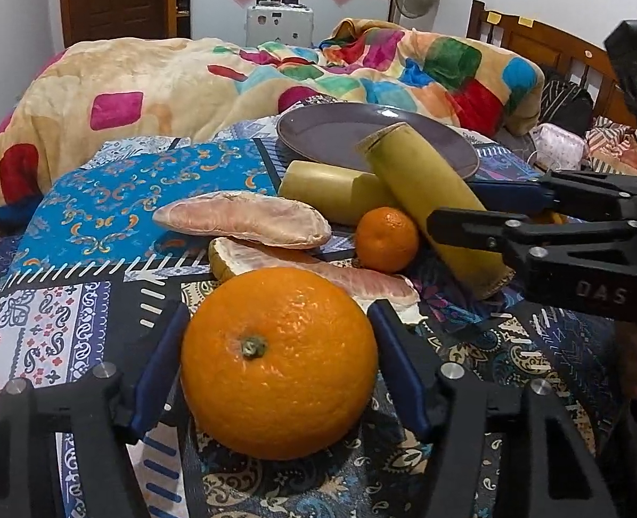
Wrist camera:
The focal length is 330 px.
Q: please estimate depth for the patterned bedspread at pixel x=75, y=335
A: Approx. 127 mm.
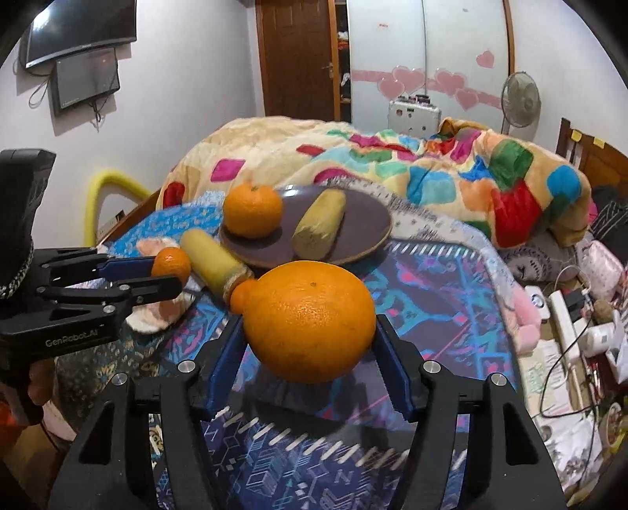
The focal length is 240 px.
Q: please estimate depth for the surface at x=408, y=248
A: Approx. 243 mm.
